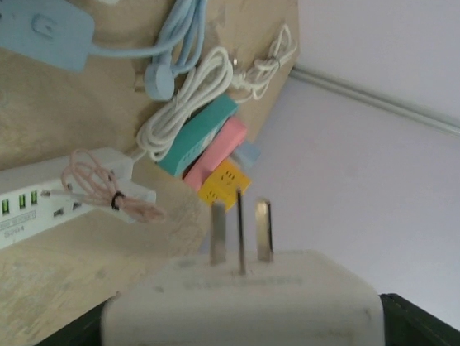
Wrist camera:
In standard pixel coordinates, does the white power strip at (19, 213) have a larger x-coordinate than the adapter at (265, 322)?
no
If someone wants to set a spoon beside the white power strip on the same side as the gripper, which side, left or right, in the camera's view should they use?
right
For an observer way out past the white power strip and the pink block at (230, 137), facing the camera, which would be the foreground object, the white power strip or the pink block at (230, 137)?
the pink block
